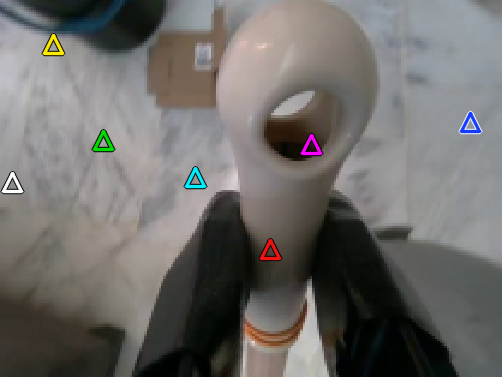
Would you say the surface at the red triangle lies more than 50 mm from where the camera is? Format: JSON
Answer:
{"value": true}
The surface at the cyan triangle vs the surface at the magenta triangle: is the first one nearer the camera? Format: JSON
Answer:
{"value": false}
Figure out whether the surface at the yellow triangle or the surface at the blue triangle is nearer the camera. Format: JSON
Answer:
{"value": "surface at the blue triangle"}
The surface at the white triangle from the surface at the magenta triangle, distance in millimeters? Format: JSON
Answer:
{"value_mm": 870}
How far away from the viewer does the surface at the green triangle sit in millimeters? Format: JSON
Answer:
{"value_mm": 696}
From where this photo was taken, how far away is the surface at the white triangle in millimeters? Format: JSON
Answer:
{"value_mm": 723}
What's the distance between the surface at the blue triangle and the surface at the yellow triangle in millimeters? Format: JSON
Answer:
{"value_mm": 904}
